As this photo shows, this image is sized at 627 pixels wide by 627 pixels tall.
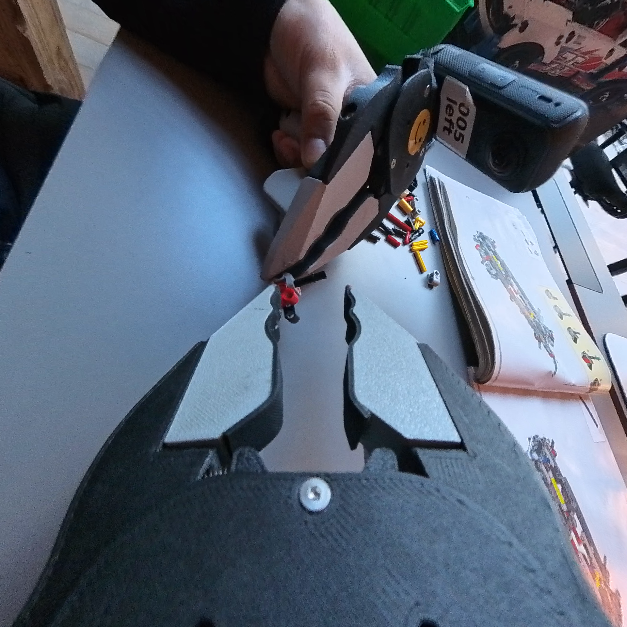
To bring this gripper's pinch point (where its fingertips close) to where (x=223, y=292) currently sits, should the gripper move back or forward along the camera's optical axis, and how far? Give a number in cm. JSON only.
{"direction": "forward", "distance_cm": 2.1}

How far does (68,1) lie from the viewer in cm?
103.3

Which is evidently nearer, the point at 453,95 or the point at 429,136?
the point at 453,95

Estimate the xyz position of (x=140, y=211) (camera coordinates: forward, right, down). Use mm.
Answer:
(169, -111, -66)

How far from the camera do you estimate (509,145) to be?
146 millimetres

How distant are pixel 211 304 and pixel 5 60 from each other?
3.308ft

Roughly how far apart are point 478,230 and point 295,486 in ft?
1.199

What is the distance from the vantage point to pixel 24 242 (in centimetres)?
13.8

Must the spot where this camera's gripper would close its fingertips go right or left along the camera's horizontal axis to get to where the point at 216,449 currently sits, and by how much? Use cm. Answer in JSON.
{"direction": "left", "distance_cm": 2.2}

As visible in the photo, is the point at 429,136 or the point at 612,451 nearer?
the point at 429,136

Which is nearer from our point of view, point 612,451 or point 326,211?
point 326,211

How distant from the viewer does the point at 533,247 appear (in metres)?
0.369

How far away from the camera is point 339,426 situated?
0.573 feet

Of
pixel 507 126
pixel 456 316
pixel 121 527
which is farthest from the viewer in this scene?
pixel 456 316

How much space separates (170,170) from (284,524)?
0.220 metres

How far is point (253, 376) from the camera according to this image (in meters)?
0.080

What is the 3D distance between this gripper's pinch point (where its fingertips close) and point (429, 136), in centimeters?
14.6

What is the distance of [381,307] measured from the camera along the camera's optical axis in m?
0.226

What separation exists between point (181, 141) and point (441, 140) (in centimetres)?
19.2

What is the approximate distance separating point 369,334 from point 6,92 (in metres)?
0.453

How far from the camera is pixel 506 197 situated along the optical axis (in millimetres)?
404

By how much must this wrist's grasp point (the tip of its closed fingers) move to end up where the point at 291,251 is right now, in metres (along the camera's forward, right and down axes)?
(0.002, -0.012, -0.023)

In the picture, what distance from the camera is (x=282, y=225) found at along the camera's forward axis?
153 millimetres

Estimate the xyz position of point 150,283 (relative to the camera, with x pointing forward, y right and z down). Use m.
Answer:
(0.157, -0.097, -0.018)

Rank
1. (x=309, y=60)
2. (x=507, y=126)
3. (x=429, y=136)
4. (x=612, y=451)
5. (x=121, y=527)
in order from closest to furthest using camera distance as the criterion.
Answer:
(x=121, y=527) < (x=507, y=126) < (x=309, y=60) < (x=429, y=136) < (x=612, y=451)

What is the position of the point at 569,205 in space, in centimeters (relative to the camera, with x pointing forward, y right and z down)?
(51.0, 49.6, -20.9)

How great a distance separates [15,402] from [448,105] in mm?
282
